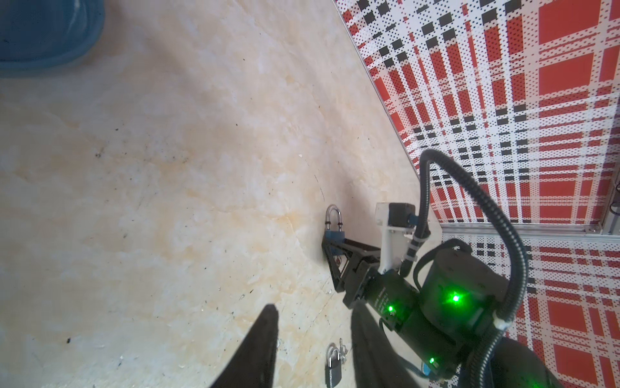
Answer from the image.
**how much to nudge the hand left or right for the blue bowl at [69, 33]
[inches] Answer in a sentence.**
For the fingers to line up with the blue bowl, the hand should shift 6.5 in to the left.

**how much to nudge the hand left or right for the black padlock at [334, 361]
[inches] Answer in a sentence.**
For the fingers to line up with the black padlock at [334, 361], the hand should shift 1.4 in to the right.

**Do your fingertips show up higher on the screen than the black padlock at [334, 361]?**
Yes.

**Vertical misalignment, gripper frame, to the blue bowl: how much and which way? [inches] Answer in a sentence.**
The up/down offset of the blue bowl from the tool axis, in the gripper's own frame, is 4.4 in up.

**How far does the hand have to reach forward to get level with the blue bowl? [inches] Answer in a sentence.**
The gripper's remaining advance to be level with the blue bowl is 4.7 in.

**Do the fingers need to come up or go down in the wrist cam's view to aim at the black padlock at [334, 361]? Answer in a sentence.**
In the gripper's camera frame, the direction toward the black padlock at [334, 361] is down.

